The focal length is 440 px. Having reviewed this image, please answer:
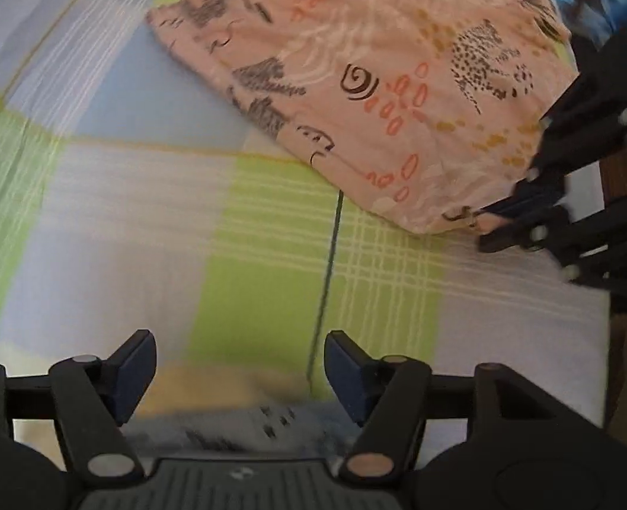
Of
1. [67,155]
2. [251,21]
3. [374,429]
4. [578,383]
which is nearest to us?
[374,429]

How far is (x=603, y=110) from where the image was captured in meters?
0.17

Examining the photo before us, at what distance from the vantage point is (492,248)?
248 millimetres

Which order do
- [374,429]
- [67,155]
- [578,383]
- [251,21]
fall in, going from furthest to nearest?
[251,21]
[67,155]
[578,383]
[374,429]

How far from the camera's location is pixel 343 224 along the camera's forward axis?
0.891 ft

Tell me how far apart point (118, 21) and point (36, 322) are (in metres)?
0.29

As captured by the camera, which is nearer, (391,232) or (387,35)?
(391,232)

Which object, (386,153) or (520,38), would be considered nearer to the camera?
(386,153)

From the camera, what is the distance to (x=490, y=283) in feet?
0.86

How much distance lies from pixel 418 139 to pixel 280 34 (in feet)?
0.47

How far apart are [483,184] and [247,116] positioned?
172mm

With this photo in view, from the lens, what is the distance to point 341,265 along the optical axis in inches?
10.36

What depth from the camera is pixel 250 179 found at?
0.920ft

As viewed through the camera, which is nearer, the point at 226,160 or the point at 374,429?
the point at 374,429

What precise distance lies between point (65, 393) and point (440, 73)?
32.7 centimetres

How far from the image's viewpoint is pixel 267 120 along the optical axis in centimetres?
29.5

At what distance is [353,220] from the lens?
273mm

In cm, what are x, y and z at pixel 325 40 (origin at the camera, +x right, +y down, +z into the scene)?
(1.5, -17.2, 32.2)

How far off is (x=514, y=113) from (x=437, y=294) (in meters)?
0.16

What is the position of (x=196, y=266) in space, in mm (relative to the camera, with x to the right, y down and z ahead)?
(-71, 7, 260)

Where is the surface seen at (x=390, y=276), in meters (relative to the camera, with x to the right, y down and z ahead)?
(0.047, 0.013, 0.262)

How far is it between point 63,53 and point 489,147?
1.170 feet

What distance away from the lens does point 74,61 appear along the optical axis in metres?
0.31
